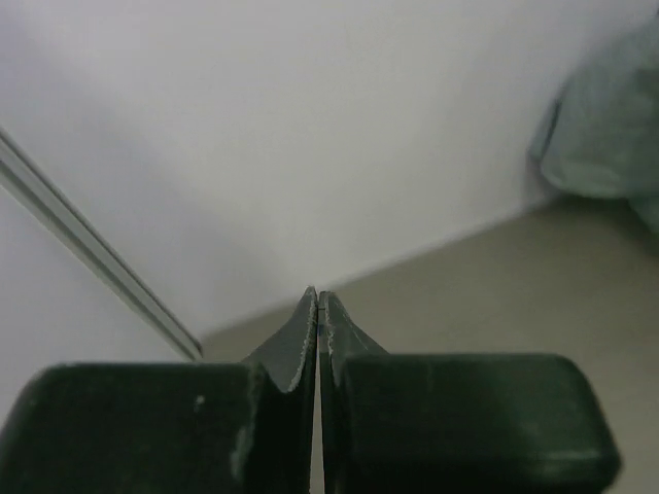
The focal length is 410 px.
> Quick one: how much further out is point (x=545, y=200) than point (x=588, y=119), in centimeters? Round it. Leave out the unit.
18
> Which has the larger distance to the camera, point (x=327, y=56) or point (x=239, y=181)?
point (x=239, y=181)
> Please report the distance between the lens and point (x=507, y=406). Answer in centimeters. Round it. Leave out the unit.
3
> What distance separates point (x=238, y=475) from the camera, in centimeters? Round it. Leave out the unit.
3
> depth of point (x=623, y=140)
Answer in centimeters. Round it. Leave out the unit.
55
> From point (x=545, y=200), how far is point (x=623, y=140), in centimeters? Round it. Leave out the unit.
18
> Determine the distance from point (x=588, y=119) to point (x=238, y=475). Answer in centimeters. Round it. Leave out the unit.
66
